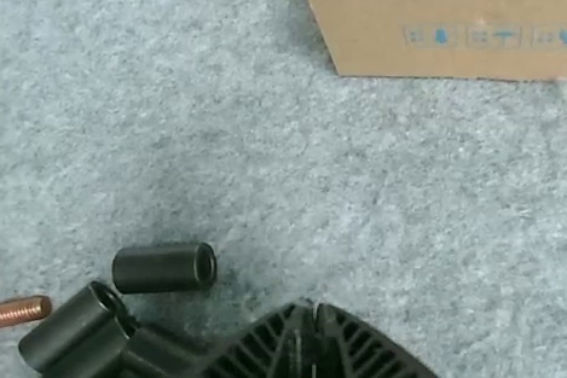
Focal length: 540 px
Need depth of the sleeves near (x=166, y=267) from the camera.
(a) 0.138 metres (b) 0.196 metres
(b)
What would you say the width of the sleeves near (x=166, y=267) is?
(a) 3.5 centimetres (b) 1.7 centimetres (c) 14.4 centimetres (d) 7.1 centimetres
(b)
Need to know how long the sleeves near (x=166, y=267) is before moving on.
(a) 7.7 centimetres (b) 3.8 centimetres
(b)
